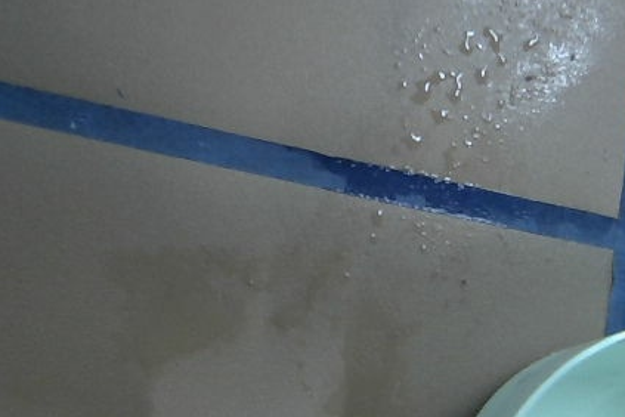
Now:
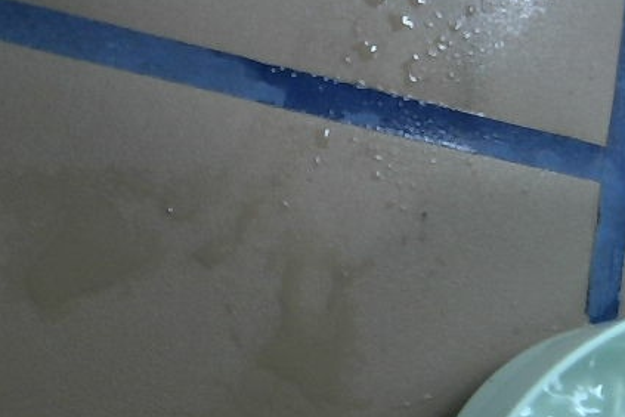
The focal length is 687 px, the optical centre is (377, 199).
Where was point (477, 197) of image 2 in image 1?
[508, 265]
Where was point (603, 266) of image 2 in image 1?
[616, 323]
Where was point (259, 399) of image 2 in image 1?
out of view
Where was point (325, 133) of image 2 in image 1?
[379, 214]
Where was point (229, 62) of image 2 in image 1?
[299, 155]
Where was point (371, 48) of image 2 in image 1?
[417, 139]
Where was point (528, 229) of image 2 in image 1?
[551, 292]
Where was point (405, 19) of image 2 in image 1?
[445, 114]
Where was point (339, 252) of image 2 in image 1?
[392, 315]
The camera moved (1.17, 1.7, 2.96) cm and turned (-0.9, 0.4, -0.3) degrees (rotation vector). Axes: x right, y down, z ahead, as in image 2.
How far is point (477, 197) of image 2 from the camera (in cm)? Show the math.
In image 1: (508, 265)
Lens distortion: small
With the camera's turn undone = (508, 265) rotated by (0.9, -0.4, 0.3) degrees = (503, 255)
Parallax in y = 255 - 197 = 58 px
Pixels from centre = 255 - 199 = 56 px
Depth = (focal length × move down - pixels from centre × move ahead) / parallax = (687 × 1.7 - 56 × 2.96) / 58 = (1167.9 - 165.76) / 58 = 1002.14 / 58 = 17.3 cm
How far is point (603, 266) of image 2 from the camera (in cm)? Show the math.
In image 1: (616, 323)
Lens distortion: small
With the camera's turn undone = (616, 323) rotated by (0.9, -0.4, 0.3) degrees = (609, 313)
Parallax in y = 313 - 266 = 47 px
Pixels from centre = 313 - 199 = 114 px
Depth = (focal length × move down - pixels from centre × move ahead) / parallax = (687 × 1.7 - 114 × 2.96) / 47 = (1167.9 - 337.44) / 47 = 830.46 / 47 = 17.7 cm
